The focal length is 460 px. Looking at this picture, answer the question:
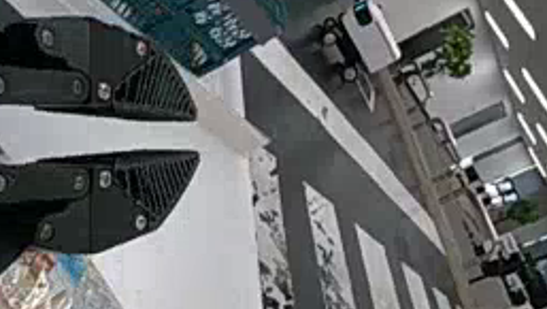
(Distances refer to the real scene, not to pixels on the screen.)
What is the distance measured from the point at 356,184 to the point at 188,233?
139.15 inches

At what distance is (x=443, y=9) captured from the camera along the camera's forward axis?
361.63 inches

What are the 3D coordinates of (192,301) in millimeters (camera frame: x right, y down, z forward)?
(-76, 143, 472)

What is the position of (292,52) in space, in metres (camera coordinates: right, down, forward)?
(0.176, -0.894, 4.019)

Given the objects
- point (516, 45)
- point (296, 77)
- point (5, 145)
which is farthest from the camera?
point (516, 45)

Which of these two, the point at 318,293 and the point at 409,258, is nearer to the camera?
the point at 318,293

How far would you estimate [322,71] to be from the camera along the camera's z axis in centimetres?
466.0

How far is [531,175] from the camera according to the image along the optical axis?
471.75 inches

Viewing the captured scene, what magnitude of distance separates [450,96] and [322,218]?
8.373m

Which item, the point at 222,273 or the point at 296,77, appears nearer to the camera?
the point at 222,273

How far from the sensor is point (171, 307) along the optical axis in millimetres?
446

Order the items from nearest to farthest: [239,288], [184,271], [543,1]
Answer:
[184,271], [239,288], [543,1]

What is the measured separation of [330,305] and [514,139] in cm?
1057.3

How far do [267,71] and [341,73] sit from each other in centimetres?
239.7

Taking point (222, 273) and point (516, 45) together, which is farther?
point (516, 45)

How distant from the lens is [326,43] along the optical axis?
17.299ft

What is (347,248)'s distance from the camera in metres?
3.101

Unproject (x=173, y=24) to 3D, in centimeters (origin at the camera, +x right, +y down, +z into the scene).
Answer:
(-11.3, -15.0, 54.8)

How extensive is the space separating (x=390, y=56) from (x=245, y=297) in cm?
493.3

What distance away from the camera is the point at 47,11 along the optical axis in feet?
1.571

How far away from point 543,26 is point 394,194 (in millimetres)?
3679

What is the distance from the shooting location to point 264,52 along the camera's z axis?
3380 millimetres

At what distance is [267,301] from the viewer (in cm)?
199.4
